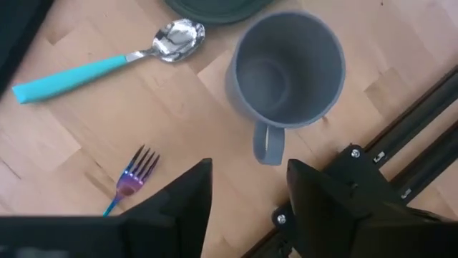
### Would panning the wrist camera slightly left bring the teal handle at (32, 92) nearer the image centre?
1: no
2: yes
2

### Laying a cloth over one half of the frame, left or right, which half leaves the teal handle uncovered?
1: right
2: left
1

